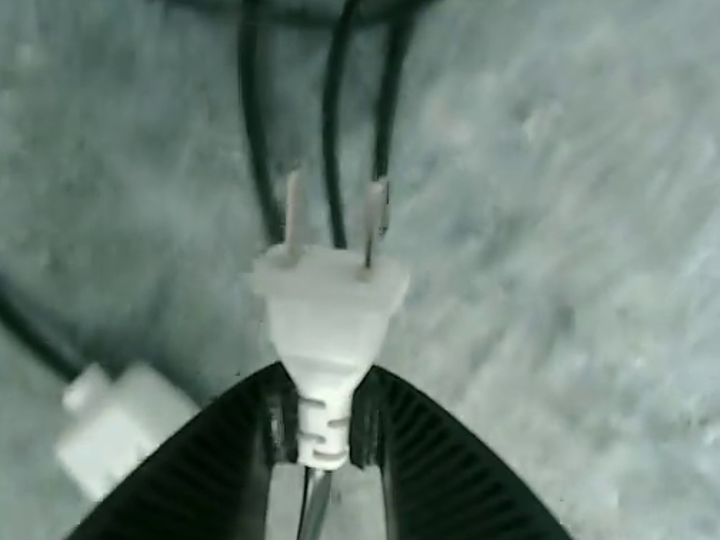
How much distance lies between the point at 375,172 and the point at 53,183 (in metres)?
0.078

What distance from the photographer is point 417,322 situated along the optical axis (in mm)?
171

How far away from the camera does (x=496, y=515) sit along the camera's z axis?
0.287 ft

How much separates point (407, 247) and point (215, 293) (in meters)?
0.052

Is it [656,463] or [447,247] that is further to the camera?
[656,463]

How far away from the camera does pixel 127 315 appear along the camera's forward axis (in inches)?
6.78

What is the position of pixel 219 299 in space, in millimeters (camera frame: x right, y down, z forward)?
(-37, 8, 170)

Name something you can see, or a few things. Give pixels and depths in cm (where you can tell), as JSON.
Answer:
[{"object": "white two-prong plug", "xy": [327, 300], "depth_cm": 10.2}, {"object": "black cords", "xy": [327, 79]}]

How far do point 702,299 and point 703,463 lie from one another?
5.2cm

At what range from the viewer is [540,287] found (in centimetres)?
16.8

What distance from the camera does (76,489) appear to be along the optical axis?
0.191m

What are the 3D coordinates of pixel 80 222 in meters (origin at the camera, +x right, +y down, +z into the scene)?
(-0.070, -0.012, 0.162)

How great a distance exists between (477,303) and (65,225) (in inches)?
4.21

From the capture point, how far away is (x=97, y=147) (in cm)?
15.5

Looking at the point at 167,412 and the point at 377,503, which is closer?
the point at 167,412

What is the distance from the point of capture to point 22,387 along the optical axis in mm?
180

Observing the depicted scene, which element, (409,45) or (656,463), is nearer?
(409,45)

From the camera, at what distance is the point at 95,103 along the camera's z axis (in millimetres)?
151
